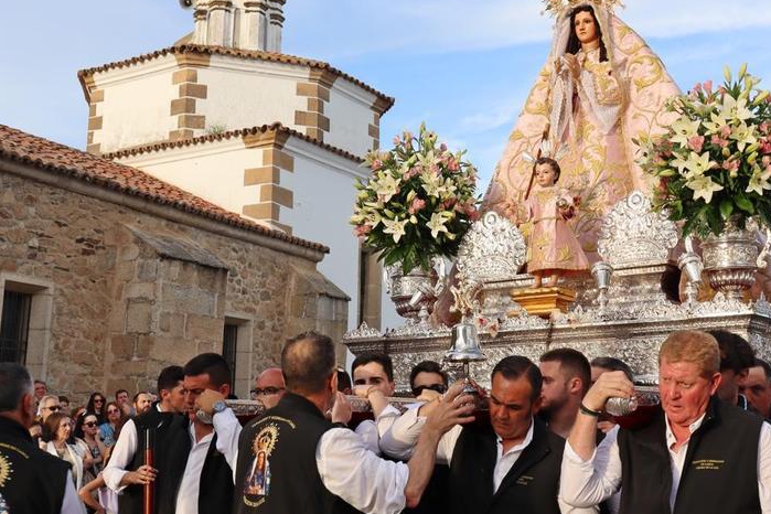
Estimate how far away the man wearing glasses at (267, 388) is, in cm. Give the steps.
Edge pixels: (269, 367), (269, 409)
Real size: about 21.6 cm
Apparent size = 409 - 367 = 42 px
Focal length: about 1090 px
Depth = focal length * real size / apparent size = 1090 * 21.6 / 42 = 560.6 cm
